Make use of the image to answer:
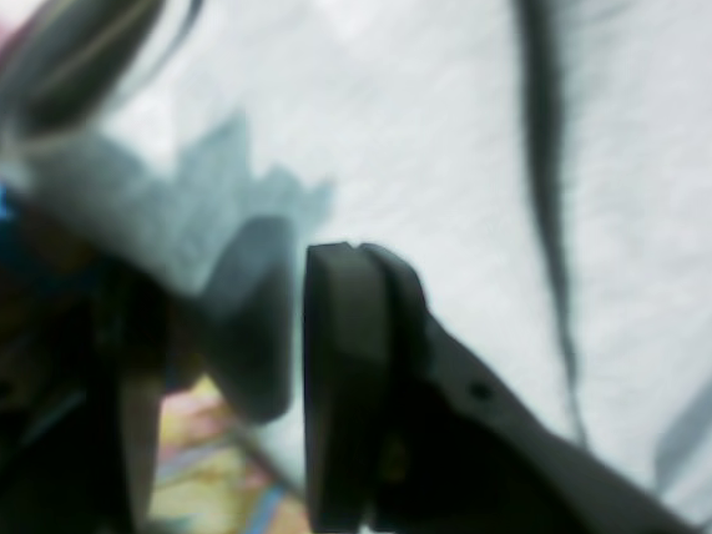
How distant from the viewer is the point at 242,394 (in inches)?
5.65

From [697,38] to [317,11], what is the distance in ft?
0.437

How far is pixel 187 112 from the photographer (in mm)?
110

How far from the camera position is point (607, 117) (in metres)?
0.189

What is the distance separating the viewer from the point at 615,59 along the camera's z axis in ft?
0.614

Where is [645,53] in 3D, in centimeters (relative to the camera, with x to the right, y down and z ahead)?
(7.3, -5.4, 19.2)

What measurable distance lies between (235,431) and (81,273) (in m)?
0.055

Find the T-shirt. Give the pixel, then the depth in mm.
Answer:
[634, 122], 198 mm

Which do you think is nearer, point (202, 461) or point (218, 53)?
point (218, 53)

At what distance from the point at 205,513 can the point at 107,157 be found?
0.090m

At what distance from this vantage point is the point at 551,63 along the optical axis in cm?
17.1

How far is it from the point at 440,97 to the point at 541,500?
9.8 cm

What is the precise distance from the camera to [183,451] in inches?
5.51

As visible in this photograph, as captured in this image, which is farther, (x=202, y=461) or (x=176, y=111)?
(x=202, y=461)

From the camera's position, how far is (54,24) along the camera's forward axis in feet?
0.302

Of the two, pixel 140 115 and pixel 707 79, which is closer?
pixel 140 115

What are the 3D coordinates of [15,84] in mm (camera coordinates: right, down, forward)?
(-48, -26, 92)

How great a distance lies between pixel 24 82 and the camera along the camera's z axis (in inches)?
3.64
